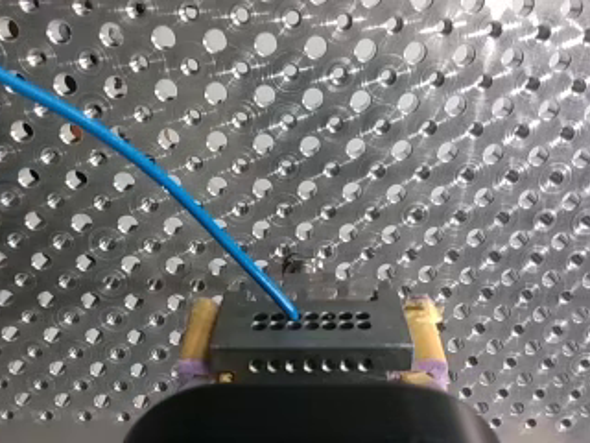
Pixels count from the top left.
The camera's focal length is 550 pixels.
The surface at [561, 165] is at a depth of 0.255 m.
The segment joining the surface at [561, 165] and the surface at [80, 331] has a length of 0.245 m.
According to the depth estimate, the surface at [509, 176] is 0.257 m from the camera.
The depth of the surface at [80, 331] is 0.279 m.
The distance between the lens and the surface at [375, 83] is 0.241 m.
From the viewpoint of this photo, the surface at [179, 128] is 0.247 m away.
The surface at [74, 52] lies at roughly 0.233 m from the camera.
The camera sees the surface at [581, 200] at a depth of 0.261 m.
